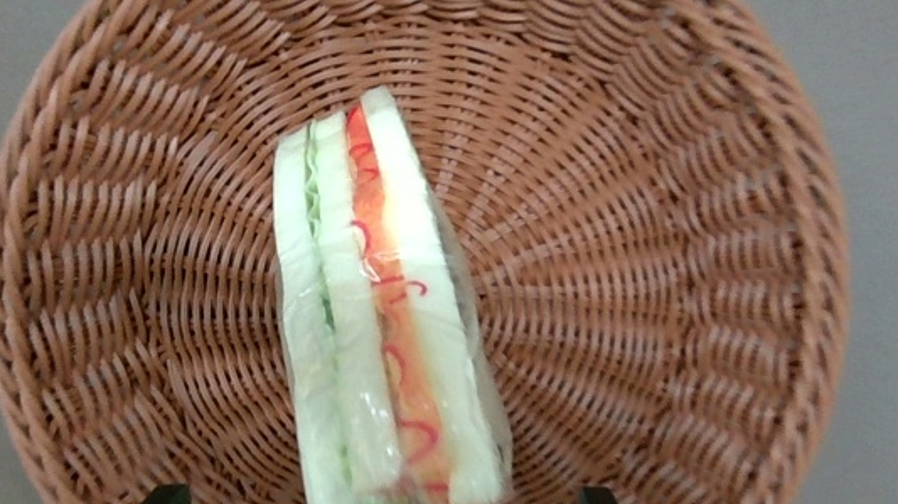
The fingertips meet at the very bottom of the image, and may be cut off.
Let me know the depth of the reddish-brown wicker basket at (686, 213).

251 mm.

Please give the three-axis offset from the jaws to the sandwich.

Left by 2 mm, up by 37 mm and forward by 13 mm.

Should the end effector go left or right so it's aligned with the reddish-brown wicker basket?

Right.

